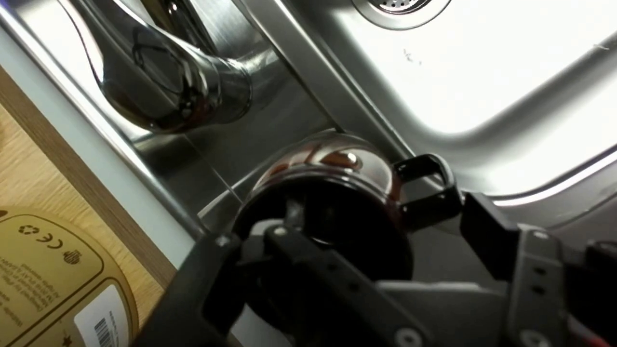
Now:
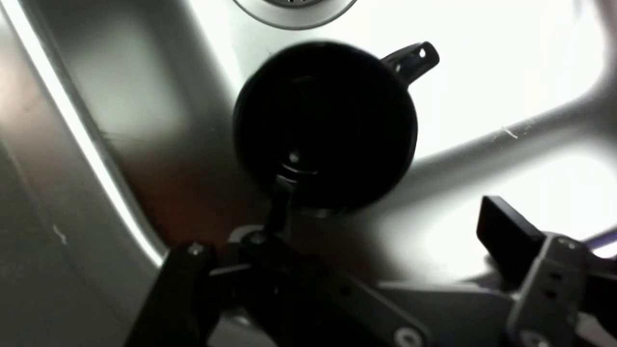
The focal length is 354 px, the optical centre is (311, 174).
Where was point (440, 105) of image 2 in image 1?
[539, 43]
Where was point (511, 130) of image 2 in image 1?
[602, 45]
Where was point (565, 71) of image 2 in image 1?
out of view
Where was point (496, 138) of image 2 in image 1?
[591, 54]
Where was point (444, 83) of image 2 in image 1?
[538, 26]
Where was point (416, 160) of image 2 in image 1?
[530, 89]
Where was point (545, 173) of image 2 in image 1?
out of view
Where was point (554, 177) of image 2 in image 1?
out of view
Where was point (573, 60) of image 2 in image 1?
out of view
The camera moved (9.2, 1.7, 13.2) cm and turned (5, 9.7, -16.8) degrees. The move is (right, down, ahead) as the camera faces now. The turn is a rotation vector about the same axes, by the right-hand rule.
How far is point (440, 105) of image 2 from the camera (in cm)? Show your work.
In image 1: (539, 43)
Lens distortion: small
With the camera's turn undone = (539, 43) rotated by (-5, -9.7, 16.8) degrees = (479, 142)
Parallax in x = 479 - 440 = 39 px
Pixels from centre = 479 - 311 = 168 px
Depth = (focal length × move right - pixels from centre × move ahead) / parallax = (354 × 9.2 - 168 × 13.2) / 39 = (3256.8 - 2217.6) / 39 = 1039.2 / 39 = 26.6 cm
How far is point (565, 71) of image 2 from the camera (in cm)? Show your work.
In image 1: out of view, so can't triangulate
Estimated depth ≈ 27.2 cm
